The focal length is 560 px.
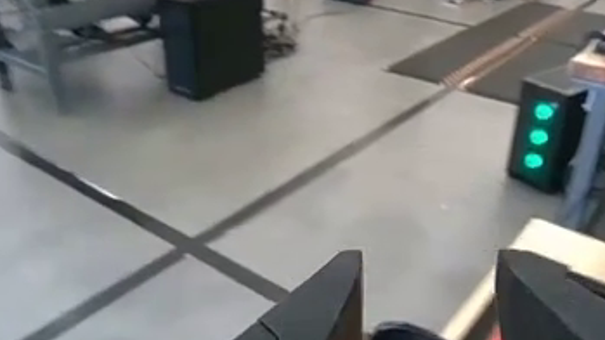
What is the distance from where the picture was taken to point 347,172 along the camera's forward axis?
262.7 centimetres

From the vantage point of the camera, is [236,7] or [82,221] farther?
[236,7]

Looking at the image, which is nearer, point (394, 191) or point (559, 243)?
point (559, 243)

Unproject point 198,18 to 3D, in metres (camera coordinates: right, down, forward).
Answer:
(-0.558, -0.836, 3.223)

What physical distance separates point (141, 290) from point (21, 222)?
2.294 ft

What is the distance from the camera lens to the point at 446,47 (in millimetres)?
4157

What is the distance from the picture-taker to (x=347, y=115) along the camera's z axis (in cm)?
319.6

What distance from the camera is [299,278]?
1.991 meters

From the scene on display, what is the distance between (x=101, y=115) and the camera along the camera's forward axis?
3.264m

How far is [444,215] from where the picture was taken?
2272mm

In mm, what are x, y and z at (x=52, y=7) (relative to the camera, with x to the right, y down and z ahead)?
(-1295, -853, 3180)

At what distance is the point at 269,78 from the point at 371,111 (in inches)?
32.53

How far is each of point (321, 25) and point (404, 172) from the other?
244.5 cm

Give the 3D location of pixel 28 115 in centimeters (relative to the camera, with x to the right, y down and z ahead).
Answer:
(-145.8, -29.3, 327.0)

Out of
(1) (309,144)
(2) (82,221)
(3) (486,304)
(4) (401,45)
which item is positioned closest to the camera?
(3) (486,304)

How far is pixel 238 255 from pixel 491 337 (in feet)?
5.374

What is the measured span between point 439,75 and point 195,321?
97.67 inches

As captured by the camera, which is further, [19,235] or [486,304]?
[19,235]

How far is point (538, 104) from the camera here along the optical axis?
7.368ft

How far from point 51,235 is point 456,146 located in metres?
1.845

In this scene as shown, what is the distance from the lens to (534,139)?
2.298 m

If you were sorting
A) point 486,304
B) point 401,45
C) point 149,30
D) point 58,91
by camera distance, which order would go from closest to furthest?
1. point 486,304
2. point 58,91
3. point 149,30
4. point 401,45

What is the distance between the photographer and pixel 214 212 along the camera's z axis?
238.4 centimetres
